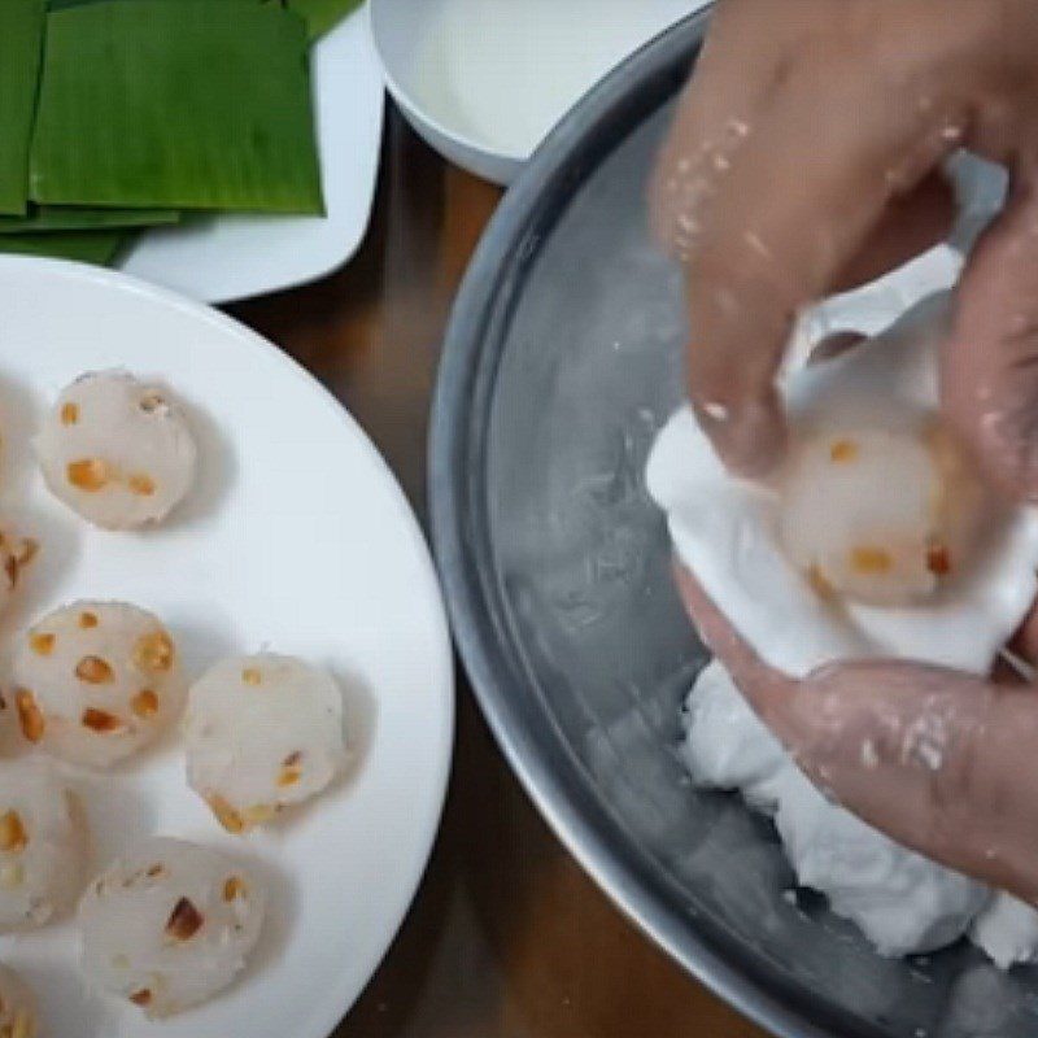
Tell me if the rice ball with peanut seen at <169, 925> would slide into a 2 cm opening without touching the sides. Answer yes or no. no
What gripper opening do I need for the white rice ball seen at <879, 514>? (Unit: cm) ~3.1 cm
